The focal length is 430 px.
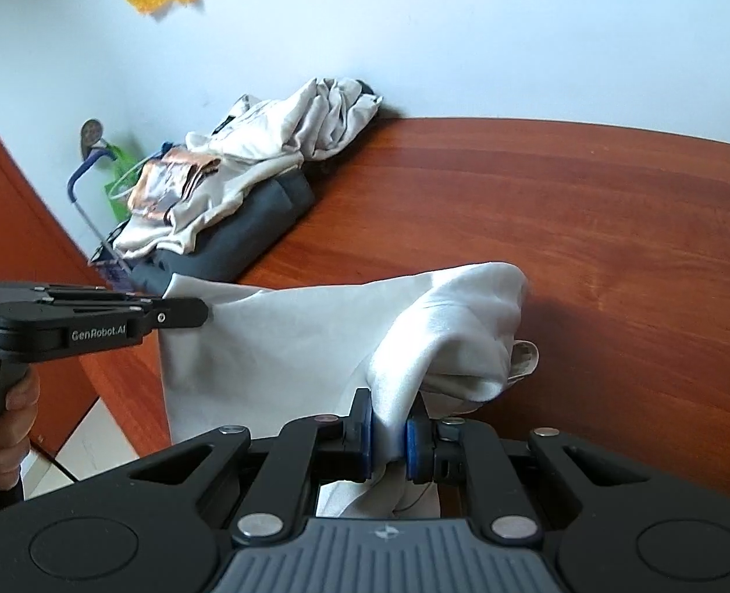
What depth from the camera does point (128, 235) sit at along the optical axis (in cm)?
56.9

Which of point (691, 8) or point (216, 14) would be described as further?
point (216, 14)

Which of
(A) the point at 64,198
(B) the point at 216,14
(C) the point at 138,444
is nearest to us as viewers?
(C) the point at 138,444

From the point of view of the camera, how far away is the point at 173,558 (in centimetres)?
4.8

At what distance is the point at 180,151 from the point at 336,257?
1.066 feet

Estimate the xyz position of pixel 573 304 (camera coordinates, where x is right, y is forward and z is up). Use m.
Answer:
(0.188, 0.358, -0.007)

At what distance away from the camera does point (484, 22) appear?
0.525m

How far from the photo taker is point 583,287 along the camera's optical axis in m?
0.365

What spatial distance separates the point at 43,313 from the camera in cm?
16.5

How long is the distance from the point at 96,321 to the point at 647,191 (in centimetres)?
52.9

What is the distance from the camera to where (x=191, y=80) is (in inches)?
42.67

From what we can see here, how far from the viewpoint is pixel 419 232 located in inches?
20.15

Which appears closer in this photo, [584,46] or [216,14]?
[584,46]

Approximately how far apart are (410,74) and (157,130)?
48.40 inches

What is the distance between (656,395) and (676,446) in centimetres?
4.6

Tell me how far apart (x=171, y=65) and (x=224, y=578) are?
1.396 meters

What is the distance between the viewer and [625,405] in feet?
0.906

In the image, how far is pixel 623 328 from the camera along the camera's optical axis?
0.319 meters

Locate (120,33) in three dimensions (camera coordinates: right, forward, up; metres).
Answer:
(-0.848, 1.085, 0.880)

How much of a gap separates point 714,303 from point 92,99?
2.185m

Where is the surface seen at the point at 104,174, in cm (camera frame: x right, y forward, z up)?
(-123.9, 171.2, 56.8)

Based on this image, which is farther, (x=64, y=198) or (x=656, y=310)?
(x=64, y=198)

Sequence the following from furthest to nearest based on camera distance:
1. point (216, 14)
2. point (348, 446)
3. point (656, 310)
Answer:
point (216, 14), point (656, 310), point (348, 446)
